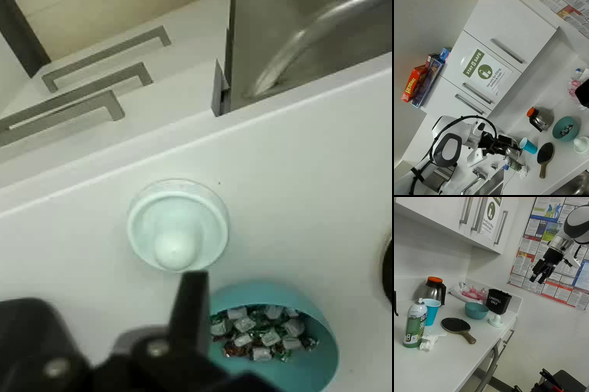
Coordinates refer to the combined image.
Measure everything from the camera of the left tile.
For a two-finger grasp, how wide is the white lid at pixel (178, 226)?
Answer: Approximately 9.9 centimetres.
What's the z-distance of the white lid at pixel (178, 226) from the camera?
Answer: I'd say 53.4 centimetres.
